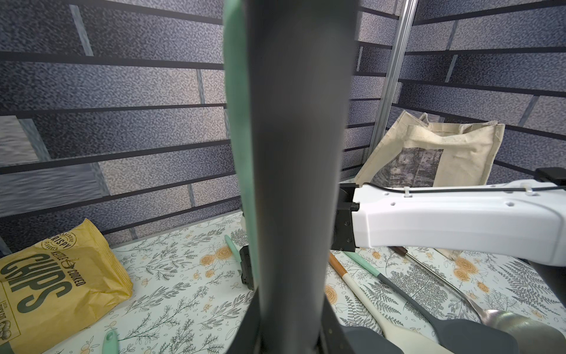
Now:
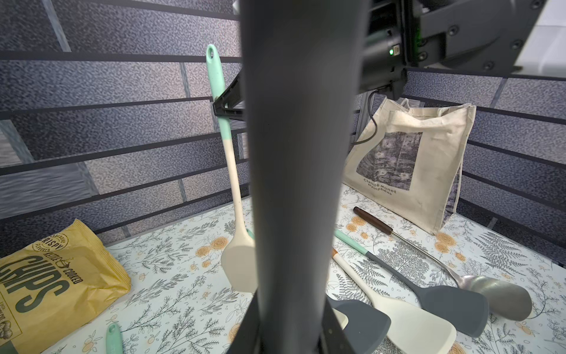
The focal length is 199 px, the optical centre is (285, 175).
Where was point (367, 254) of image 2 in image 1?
[379, 276]
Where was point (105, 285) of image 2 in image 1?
[107, 289]
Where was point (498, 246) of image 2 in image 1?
[526, 278]
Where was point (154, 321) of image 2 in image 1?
[152, 332]
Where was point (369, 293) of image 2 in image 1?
[381, 320]
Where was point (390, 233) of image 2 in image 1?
[404, 254]
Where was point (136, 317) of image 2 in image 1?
[135, 326]
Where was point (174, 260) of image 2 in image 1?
[178, 267]
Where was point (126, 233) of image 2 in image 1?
[133, 235]
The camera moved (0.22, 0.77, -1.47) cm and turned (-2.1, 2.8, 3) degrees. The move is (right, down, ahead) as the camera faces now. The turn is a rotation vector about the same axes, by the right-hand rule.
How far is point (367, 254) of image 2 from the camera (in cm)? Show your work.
Same point in image 1: (379, 276)
Lens distortion: small, but non-square pixels can throw off triangulation
Depth ≈ 46.8 cm
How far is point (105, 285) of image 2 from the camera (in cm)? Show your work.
Same point in image 1: (107, 289)
Lens distortion: small, but non-square pixels can throw off triangulation
Depth ≈ 35.7 cm
